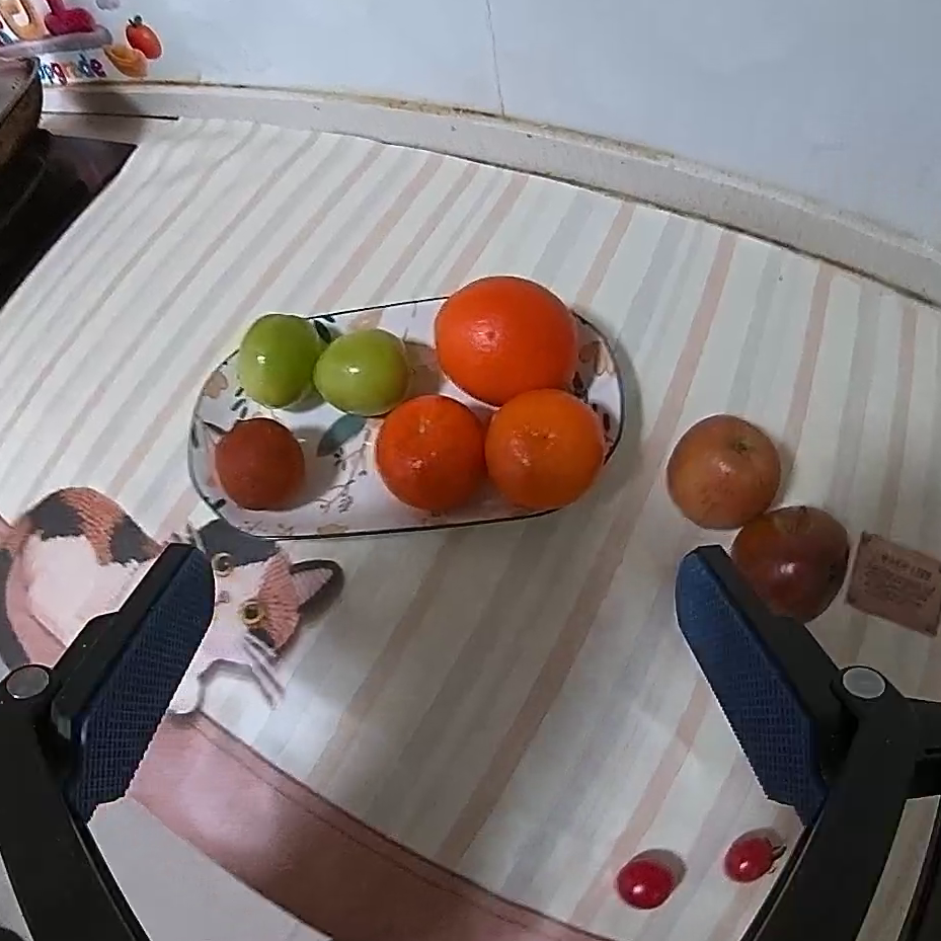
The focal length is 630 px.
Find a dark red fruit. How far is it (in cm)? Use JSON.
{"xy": [258, 463], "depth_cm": 34.6}
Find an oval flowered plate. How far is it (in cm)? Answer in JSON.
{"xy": [346, 513], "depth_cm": 36.9}
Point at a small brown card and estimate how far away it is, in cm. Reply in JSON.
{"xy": [900, 583], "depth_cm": 29.5}
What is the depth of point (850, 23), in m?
0.276
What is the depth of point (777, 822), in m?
0.241
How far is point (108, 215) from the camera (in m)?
0.601
